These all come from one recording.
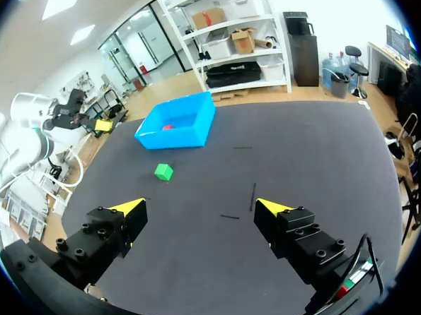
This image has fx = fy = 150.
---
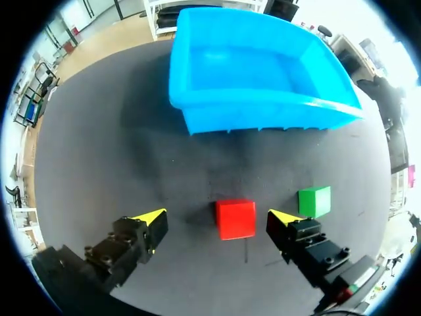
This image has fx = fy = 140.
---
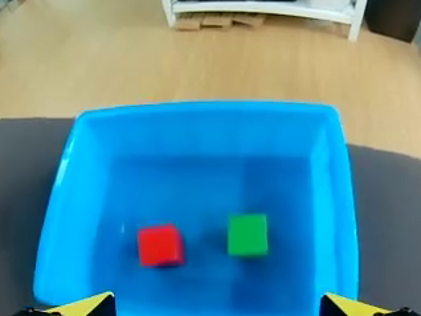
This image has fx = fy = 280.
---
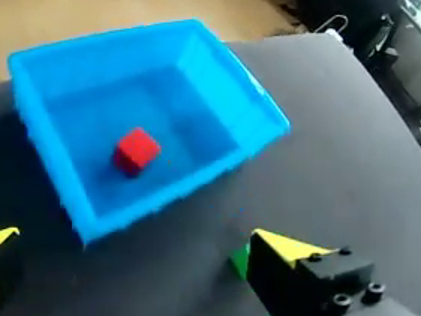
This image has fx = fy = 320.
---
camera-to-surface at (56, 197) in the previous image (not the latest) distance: 21.9 cm
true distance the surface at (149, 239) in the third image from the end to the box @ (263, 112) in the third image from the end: 12.0 cm
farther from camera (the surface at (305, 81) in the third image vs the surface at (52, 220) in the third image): the surface at (305, 81) in the third image
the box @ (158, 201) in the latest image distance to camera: 21.2 cm
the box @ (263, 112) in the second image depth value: 9.7 cm
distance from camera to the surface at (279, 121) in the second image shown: 12.3 cm
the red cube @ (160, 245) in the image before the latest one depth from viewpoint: 21.2 cm
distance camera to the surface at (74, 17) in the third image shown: 197.2 cm
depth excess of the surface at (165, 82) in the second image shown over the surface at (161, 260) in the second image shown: 3.4 cm
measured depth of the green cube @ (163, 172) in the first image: 35.0 cm
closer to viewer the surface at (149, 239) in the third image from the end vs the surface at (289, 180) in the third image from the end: the surface at (149, 239) in the third image from the end
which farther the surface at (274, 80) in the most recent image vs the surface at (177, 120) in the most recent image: the surface at (274, 80) in the most recent image
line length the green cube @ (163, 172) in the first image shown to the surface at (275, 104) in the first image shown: 36.5 cm
